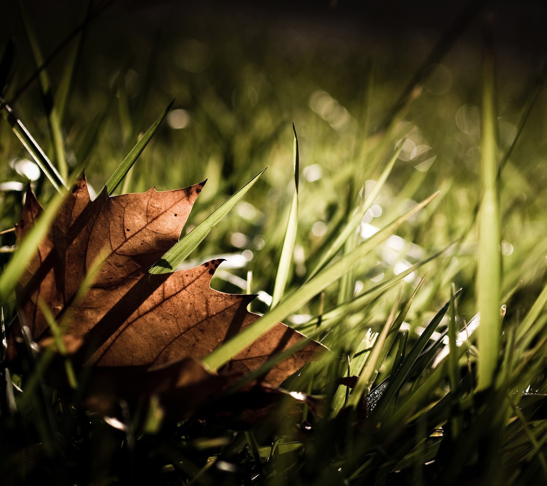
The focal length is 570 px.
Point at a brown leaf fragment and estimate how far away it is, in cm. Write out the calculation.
Position in the image: (134, 293)
Endpoints: (16, 230), (296, 370)
Span in the image = sqrt((296 - 16)**2 + (370 - 230)**2) = 313 px
Real span ~ 9.2 cm
Distance from the camera = focal length * real span / span in the image = 570 * 9.2 / 313 = 16.8 cm
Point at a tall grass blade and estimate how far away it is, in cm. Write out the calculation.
Position in the image: (487, 233)
Endpoints: (487, 39), (487, 386)
Span in the image = 386 - 39 = 347 px
Real span ~ 8.7 cm
Distance from the camera = focal length * real span / span in the image = 570 * 8.7 / 347 = 14.3 cm
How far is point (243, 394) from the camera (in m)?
0.16
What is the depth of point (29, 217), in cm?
16.7
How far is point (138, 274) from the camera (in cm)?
17.1
